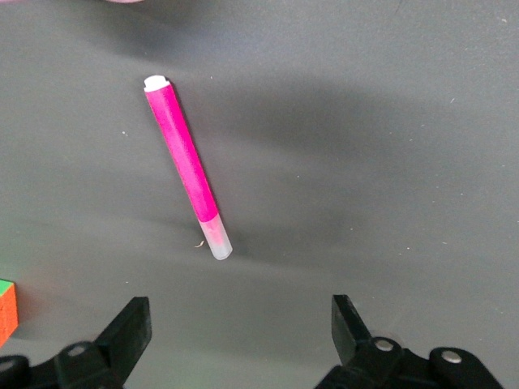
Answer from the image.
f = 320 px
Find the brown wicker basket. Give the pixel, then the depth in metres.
I don't see a brown wicker basket.

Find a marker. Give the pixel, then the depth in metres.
184,167, 0.20 m

